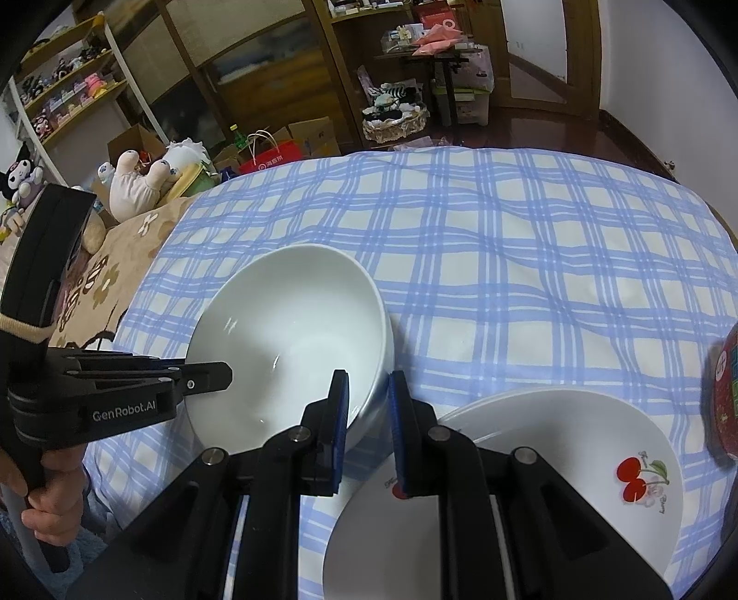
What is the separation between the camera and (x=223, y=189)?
41.3 centimetres

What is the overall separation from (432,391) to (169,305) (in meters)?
0.311

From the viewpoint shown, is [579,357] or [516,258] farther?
[516,258]

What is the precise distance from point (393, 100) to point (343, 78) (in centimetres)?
23.7

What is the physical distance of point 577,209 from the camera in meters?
0.202

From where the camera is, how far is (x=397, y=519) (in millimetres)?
112

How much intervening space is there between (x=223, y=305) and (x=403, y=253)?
14.3 centimetres

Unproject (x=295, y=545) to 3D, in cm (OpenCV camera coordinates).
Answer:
(-1.5, 4.9, 4.2)

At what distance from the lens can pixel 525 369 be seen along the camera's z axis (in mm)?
145

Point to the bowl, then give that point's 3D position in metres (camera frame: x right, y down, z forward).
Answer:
(295, 342), at (-0.051, 0.025, 0.195)

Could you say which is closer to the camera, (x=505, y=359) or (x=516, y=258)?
(x=505, y=359)

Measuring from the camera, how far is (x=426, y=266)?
212 mm

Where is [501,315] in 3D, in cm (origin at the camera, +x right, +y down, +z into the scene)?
(8.5, 0.6, 16.9)

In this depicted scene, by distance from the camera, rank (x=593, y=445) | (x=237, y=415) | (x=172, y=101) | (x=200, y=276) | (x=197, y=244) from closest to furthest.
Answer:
(x=593, y=445) < (x=237, y=415) < (x=200, y=276) < (x=197, y=244) < (x=172, y=101)

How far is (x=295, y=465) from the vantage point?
65 millimetres

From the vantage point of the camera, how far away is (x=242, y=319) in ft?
0.604

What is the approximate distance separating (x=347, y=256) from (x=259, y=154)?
38.30 inches

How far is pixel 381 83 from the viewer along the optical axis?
3.560 ft
